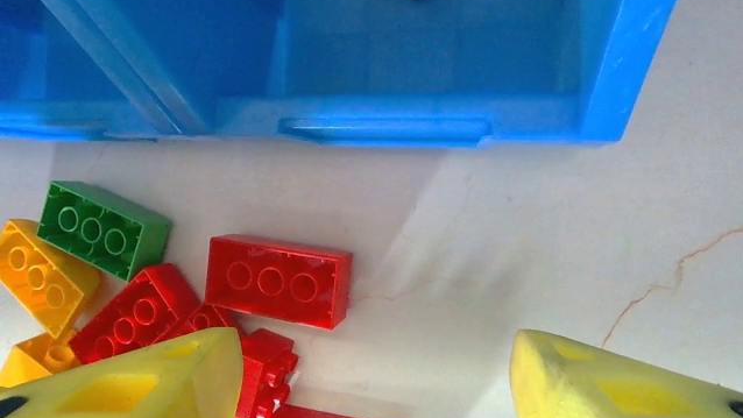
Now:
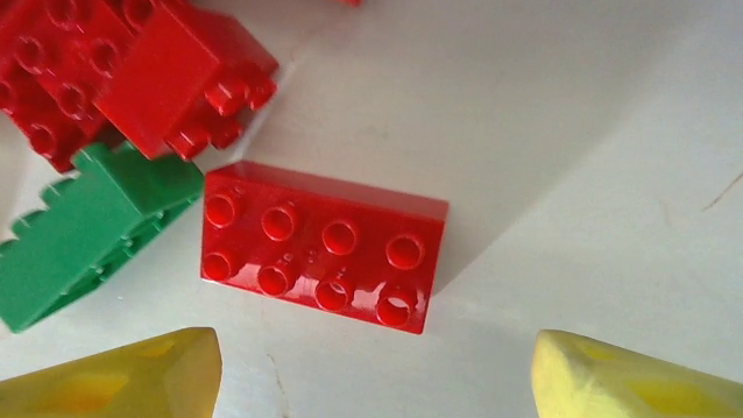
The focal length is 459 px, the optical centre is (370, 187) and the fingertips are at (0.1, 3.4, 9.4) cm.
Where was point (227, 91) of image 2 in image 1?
[272, 374]
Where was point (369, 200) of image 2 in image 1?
out of view
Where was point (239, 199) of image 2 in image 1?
out of view
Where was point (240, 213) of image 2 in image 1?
out of view
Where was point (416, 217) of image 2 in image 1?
out of view
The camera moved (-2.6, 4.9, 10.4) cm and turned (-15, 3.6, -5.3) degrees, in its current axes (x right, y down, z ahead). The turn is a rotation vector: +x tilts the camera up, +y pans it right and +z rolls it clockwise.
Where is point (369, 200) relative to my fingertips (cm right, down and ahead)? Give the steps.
Match in image 1: out of view, so can't triangulate
Depth by eye ≈ 11.5 cm
Right of the camera = (x − centre x) × depth ÷ focal length = (369 − 370) × 11.5 ÷ 459 = 0.0 cm
Down from the camera = (y − centre y) × depth ÷ focal length = (200 − 187) × 11.5 ÷ 459 = 0.3 cm
Offset = (right, down, depth) − fingertips = (0.0, 0.3, 11.5) − (0.1, 3.4, 9.4) = (-0.1, -3.1, 2.1) cm
If I closed now, would that point be between the fingertips? no
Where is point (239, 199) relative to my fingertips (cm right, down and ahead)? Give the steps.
Match in image 1: out of view, so can't triangulate
Depth by eye ≈ 11.7 cm
Right of the camera = (x − centre x) × depth ÷ focal length = (239 − 370) × 11.7 ÷ 459 = -3.3 cm
Down from the camera = (y − centre y) × depth ÷ focal length = (199 − 187) × 11.7 ÷ 459 = 0.3 cm
Offset = (right, down, depth) − fingertips = (-3.3, 0.3, 11.7) − (0.1, 3.4, 9.4) = (-3.4, -3.1, 2.3) cm
If I closed now, would that point be between the fingertips? no
